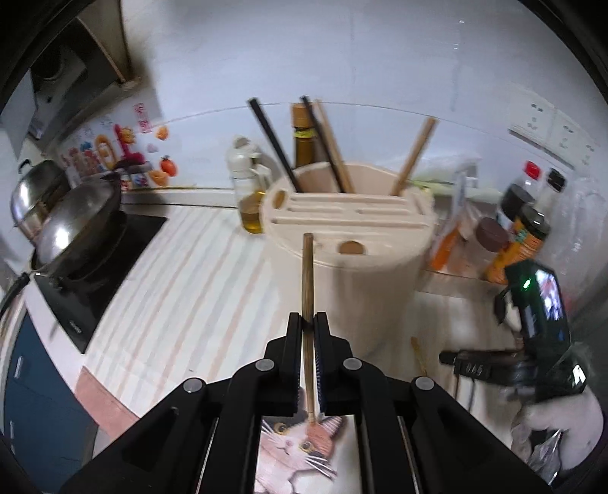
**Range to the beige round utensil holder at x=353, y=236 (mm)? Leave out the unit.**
159

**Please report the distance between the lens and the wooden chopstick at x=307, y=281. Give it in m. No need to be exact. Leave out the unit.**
0.13

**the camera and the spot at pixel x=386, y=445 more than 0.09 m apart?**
Nope.

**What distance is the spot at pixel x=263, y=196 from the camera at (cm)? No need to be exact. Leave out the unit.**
39

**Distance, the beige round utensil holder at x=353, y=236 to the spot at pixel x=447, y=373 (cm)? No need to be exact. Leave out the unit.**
26

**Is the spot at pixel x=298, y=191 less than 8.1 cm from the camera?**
Nope.

